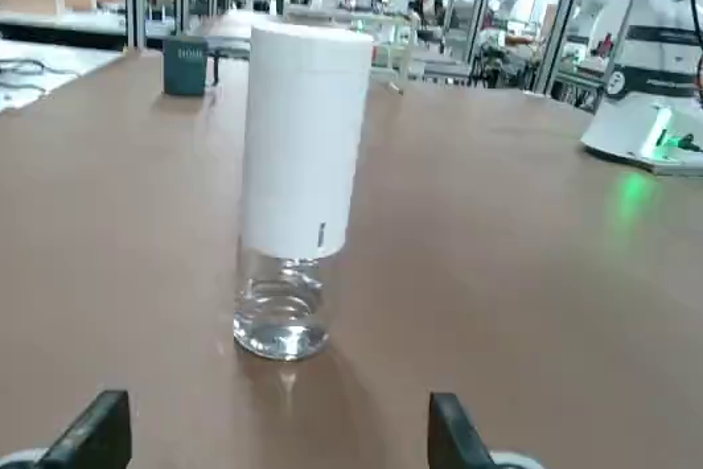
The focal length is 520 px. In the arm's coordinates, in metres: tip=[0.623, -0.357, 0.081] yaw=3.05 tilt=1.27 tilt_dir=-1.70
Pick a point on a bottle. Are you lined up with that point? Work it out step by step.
Bottle: pixel (309, 73)
Where the gripper would land, going straight down: below the image
Offset right in the image ~ -0.001 m
Offset up in the image ~ 0.120 m
Image right, in the arm's axes = (cos(yaw), sin(yaw)) = (cos(3.05), sin(3.05)) = (-0.996, 0.091)
Image up, in the arm's axes = (-sin(yaw), cos(yaw)) = (-0.091, -0.996)
Move = offset right * image right + offset up * image up = -0.001 * (-0.996, 0.091) + 0.120 * (-0.091, -0.996) = (-0.010, -0.120) m
New position = tip + move = (0.623, -0.357) + (-0.010, -0.120) = (0.613, -0.477) m
Length of the move = sqrt((-0.010)**2 + (-0.120)**2) = 0.120 m
Lined up (within 0.02 m)? 0.120 >= 0.02, so no
